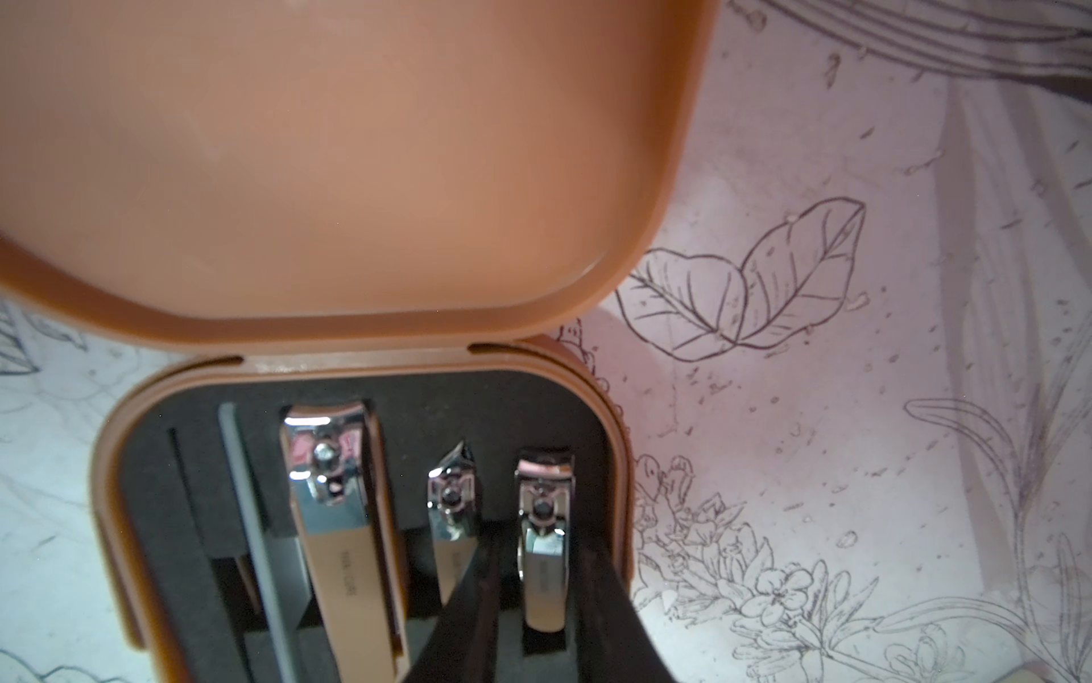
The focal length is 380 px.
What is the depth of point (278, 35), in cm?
5.9
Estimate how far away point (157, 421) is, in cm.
7.3
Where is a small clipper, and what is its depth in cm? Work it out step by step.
Pixel: (544, 470)
Edge pixels: (518, 542), (569, 542)
Apparent size = 569 − 518 = 51 px
Actual size ≈ 1.1 cm
Depth = focal length × actual size / apparent size = 380 × 1.1 / 51 = 8.2 cm
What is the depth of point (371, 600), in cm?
8.7
